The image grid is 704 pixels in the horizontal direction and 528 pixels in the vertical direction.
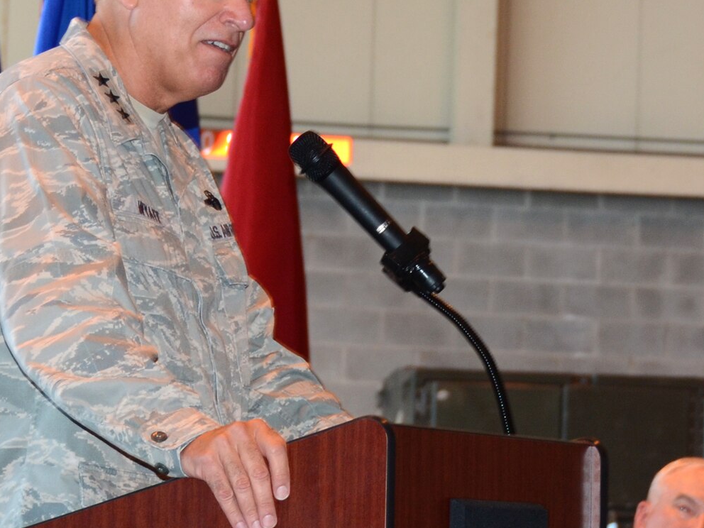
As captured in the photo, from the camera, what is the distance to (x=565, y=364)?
37.6 ft

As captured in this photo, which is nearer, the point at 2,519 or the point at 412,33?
the point at 2,519

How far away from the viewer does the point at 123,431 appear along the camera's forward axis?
2.45 meters

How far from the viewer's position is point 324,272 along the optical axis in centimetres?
1137

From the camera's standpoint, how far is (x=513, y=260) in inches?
453

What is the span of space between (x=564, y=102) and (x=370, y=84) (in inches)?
29.4

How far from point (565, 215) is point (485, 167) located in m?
0.52

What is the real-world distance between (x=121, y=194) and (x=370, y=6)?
8.58 meters

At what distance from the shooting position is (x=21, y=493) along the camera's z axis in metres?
2.85

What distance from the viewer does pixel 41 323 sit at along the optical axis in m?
2.64

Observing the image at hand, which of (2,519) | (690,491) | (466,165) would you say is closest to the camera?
(2,519)

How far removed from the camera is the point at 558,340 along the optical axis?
1147 cm

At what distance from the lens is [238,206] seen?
297 inches

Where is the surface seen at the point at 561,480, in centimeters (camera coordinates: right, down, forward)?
(19, 19, 270)

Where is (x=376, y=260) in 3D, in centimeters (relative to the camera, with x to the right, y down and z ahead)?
(9, -1, 1150)

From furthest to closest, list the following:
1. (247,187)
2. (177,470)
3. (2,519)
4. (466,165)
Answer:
(466,165) → (247,187) → (2,519) → (177,470)

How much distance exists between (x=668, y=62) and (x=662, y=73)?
50 mm

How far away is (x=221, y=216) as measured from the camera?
11.3 ft

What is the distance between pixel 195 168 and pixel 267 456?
1260mm

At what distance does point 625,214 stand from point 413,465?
31.0ft

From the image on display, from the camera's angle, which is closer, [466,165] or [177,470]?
[177,470]

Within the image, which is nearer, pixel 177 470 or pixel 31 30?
pixel 177 470

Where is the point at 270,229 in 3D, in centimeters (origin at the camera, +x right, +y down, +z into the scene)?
(-20, -8, 745)
